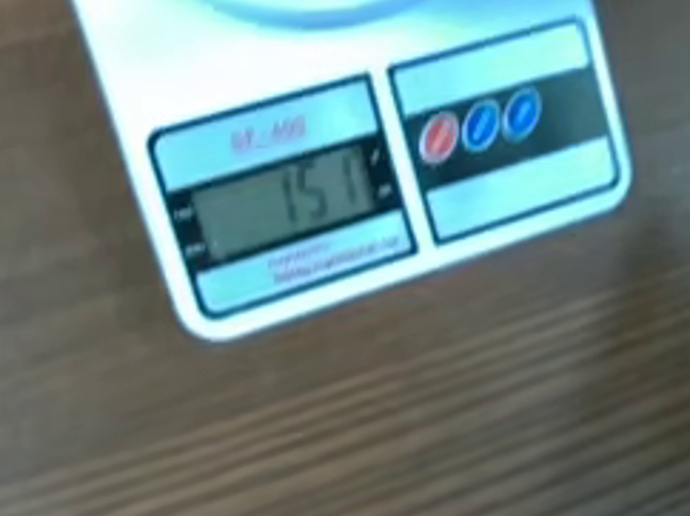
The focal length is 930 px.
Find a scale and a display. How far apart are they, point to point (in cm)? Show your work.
Scale: at (366, 112), depth ≈ 27.4 cm
Display: at (300, 195), depth ≈ 27.1 cm
Offset across the image ≈ 3.1 cm
Depth offset = 27.4 - 27.1 = 0.3 cm
Straight-line distance = √(offset across the image² + depth offset²) = √(3.1² + 0.3²) = 3.1 cm
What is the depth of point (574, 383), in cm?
31.2
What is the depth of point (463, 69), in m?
0.28
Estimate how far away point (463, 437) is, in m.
0.30
